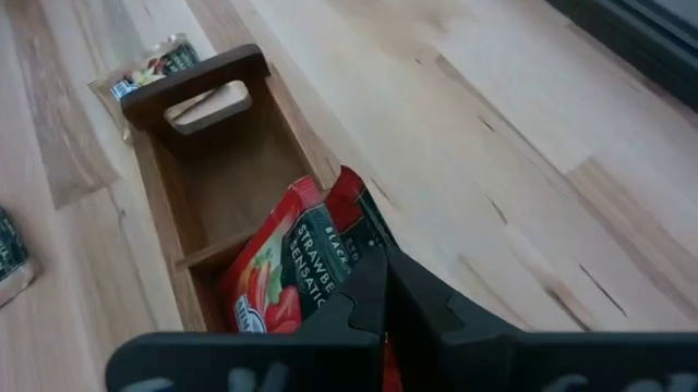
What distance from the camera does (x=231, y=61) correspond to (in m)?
0.164

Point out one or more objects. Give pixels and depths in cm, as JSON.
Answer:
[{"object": "red tea sachet", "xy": [300, 267], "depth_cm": 12.1}]

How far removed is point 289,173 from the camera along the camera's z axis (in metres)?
0.202

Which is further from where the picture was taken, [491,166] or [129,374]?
[491,166]

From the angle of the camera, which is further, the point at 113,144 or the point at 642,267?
the point at 113,144

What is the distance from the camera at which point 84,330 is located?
18.0cm

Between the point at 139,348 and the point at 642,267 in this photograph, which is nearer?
the point at 139,348

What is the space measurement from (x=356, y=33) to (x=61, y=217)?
22.5 cm

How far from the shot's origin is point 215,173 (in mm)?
205

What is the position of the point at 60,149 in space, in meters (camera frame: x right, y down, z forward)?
(-0.189, -0.032, 0.229)

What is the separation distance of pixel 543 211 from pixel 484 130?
59 mm

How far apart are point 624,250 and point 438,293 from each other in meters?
0.162

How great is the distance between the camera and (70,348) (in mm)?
176

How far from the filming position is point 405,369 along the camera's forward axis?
0.265 ft

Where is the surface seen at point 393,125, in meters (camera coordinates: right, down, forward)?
(0.026, -0.046, 0.221)

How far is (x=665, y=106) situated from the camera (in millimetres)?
214

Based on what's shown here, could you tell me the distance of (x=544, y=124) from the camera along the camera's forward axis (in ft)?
0.703

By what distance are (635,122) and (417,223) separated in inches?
5.85
